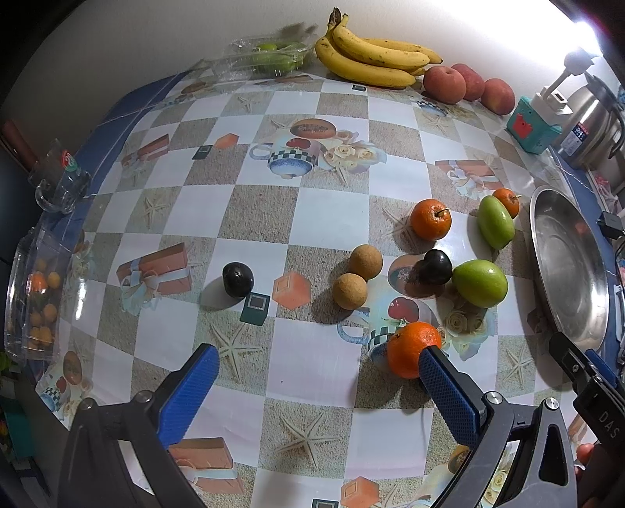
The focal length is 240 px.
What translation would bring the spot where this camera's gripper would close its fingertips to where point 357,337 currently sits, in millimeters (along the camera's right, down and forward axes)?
(31, 11, 42)

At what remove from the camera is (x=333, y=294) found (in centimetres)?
17.0

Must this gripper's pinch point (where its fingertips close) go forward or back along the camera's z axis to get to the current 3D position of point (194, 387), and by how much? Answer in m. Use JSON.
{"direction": "back", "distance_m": 0.051}

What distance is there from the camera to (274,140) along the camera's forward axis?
0.774 ft

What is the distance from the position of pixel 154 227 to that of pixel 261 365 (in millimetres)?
177

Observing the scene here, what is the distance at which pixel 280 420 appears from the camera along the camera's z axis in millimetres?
153

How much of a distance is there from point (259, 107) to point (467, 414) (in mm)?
360

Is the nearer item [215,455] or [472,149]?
[215,455]

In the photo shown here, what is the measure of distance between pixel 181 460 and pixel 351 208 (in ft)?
0.89

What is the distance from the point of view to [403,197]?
0.21 metres

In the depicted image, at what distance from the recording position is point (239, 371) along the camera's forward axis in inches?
6.47

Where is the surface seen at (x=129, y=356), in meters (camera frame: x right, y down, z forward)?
(-0.175, 0.076, 0.164)

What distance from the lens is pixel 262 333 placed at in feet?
0.57

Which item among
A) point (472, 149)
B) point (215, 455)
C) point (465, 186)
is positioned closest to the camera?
point (215, 455)

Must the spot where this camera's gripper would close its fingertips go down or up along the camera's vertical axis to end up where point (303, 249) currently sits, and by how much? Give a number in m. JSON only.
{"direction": "up", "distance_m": 0.056}

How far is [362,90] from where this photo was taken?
10.68 inches

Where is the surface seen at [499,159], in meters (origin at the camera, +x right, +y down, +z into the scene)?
(0.259, -0.164, 0.236)

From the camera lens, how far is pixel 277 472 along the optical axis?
13.7cm

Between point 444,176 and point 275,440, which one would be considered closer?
point 275,440

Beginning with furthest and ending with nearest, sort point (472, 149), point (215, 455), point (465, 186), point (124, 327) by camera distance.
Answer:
point (472, 149) > point (465, 186) > point (124, 327) > point (215, 455)

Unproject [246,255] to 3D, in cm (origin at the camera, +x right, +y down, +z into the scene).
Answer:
(-5.8, -1.7, 19.4)

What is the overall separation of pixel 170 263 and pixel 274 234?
102mm

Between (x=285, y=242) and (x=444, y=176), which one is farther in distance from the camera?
(x=444, y=176)

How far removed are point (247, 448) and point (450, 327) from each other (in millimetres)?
188

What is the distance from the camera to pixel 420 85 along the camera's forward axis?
293 millimetres

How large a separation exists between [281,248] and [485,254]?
0.20 metres

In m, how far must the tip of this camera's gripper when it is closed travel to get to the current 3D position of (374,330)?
0.06
